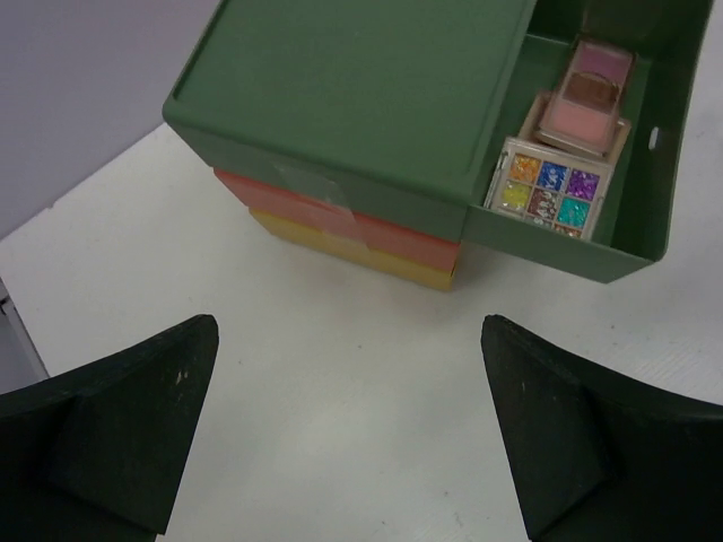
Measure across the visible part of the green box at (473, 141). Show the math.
Real size ~ 30.2 cm
Edges: (185, 141), (681, 141)
Size in the image = 681 - 185 = 496 px
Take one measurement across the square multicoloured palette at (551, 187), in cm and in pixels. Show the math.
Real size ~ 7.0 cm
Edges: (496, 169), (601, 204)
Size in the image = sqrt((601 - 496)**2 + (204 - 169)**2) = 111 px
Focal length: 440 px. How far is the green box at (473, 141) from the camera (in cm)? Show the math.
Distance = focal length * real size / size in the image = 440 * 30.2 / 496 = 26.8 cm
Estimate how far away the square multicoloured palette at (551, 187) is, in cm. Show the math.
Distance = focal length * real size / size in the image = 440 * 7.0 / 111 = 27.7 cm
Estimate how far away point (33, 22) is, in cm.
38.1
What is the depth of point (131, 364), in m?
0.100
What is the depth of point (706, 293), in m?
0.413
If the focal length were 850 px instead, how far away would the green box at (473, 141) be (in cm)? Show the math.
Distance = focal length * real size / size in the image = 850 * 30.2 / 496 = 51.8 cm
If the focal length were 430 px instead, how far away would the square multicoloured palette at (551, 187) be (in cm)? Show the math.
Distance = focal length * real size / size in the image = 430 * 7.0 / 111 = 27.1 cm
